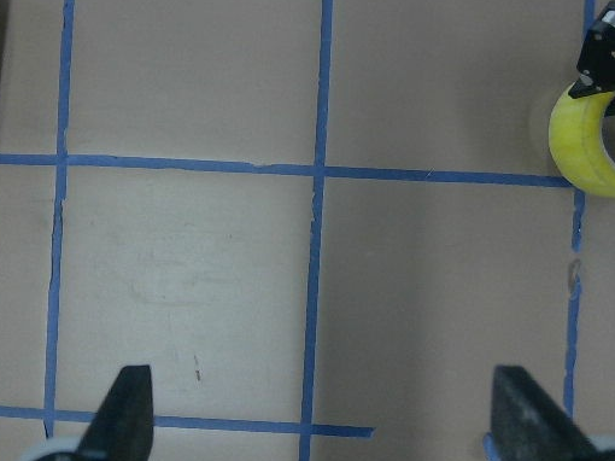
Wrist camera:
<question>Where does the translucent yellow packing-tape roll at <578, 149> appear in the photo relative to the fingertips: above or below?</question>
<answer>Above.</answer>
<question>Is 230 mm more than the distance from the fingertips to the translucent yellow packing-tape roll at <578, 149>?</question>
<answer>No.</answer>
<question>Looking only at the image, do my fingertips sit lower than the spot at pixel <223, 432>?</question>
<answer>No.</answer>
